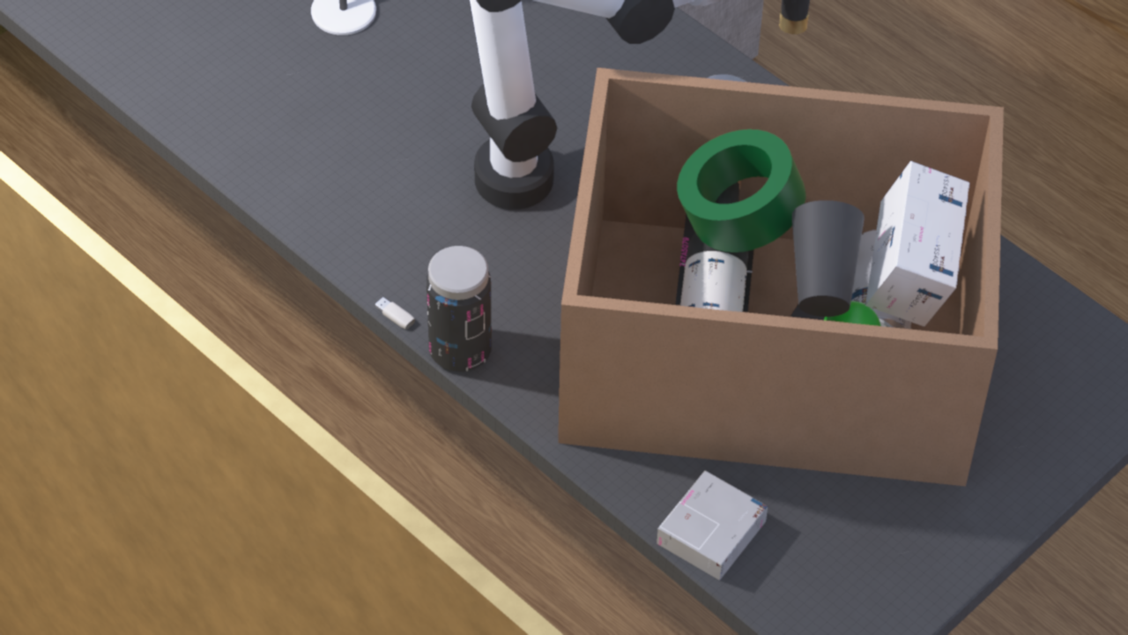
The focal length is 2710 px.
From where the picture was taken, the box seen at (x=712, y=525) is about 258 cm away.
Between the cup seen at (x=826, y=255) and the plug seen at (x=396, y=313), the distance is 47 cm.
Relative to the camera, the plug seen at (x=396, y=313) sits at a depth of 275 cm.
